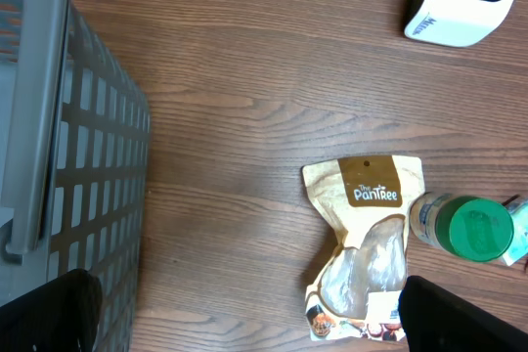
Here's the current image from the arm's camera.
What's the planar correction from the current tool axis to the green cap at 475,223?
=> 232 mm right; 111 mm down
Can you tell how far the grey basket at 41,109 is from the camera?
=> ~130 mm
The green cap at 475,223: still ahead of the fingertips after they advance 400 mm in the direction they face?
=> no
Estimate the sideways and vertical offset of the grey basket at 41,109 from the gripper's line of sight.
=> 84 mm left; 40 mm up
